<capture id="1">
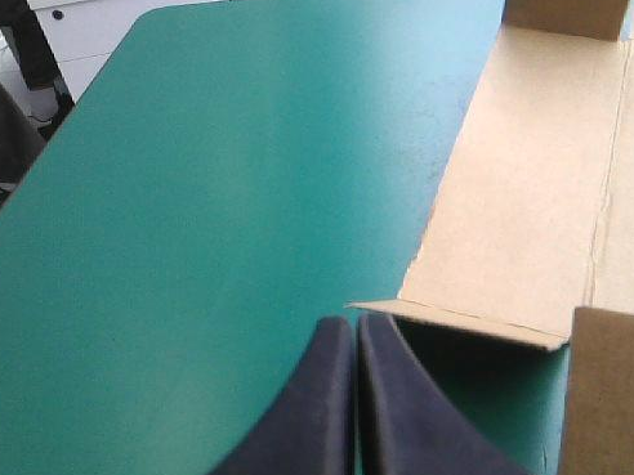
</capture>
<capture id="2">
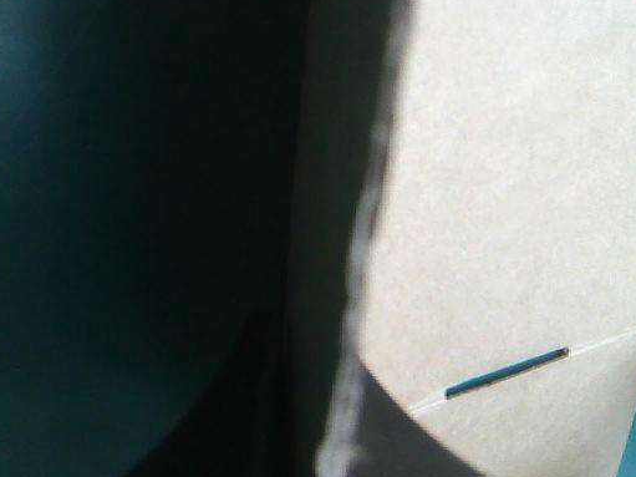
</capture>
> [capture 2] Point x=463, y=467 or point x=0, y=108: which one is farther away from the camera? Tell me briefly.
Looks like point x=0, y=108.
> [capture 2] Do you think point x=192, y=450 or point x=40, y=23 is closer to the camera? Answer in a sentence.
Point x=192, y=450 is closest.
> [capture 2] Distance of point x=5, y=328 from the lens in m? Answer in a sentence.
It's 0.115 meters away.
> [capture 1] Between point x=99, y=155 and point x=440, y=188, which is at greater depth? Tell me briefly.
Looks like point x=99, y=155.
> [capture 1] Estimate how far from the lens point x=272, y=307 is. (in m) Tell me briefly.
Roughly 0.350 meters from the viewpoint.
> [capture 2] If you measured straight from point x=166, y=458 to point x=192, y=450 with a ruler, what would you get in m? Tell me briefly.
Somewhere around 0.003 meters.
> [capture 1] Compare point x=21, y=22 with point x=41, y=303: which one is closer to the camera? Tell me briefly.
Point x=41, y=303, it seems.
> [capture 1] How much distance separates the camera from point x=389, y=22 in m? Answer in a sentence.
I'd estimate 0.592 meters.
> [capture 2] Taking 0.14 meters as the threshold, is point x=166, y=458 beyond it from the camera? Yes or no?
no
